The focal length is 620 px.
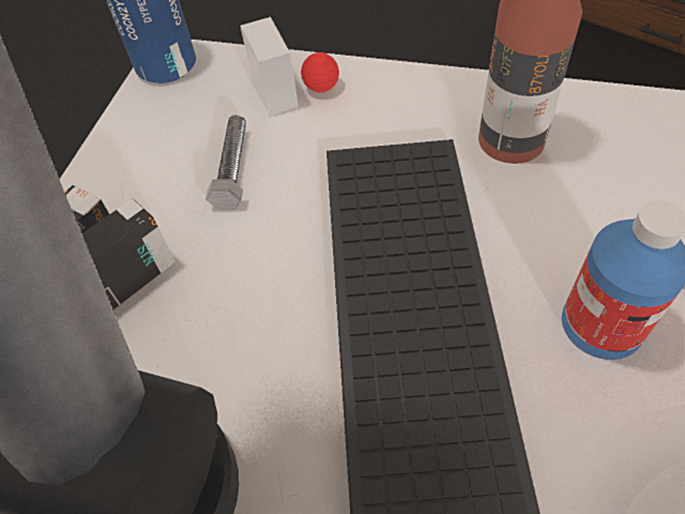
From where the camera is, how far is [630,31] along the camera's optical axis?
69.63 inches

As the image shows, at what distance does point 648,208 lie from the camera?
0.41 m

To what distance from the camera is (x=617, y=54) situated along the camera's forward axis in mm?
1751

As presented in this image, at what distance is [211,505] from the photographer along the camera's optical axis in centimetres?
42.0

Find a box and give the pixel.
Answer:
(127, 251)

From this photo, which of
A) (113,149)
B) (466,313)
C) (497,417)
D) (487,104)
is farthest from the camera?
(113,149)

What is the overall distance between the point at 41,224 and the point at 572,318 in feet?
1.31

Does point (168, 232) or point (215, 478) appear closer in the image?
point (215, 478)

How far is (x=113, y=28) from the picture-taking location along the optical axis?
6.479 ft

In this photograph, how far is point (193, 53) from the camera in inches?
28.88

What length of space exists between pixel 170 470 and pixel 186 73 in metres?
0.51

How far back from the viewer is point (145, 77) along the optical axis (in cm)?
72.4

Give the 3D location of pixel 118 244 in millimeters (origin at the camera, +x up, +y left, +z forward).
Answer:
(10, 186, 515)

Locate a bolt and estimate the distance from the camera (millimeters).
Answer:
[229,168], 615 millimeters

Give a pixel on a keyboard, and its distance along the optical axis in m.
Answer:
[420, 341], 0.504 m

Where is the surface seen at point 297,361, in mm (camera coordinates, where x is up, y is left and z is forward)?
(-87, 38, 516)

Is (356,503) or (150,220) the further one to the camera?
(150,220)

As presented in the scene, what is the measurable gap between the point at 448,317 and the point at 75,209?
0.35 meters

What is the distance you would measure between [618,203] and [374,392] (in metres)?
0.30

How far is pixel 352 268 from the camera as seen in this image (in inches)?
21.47

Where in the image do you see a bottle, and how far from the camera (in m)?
[627, 282], 0.421 m
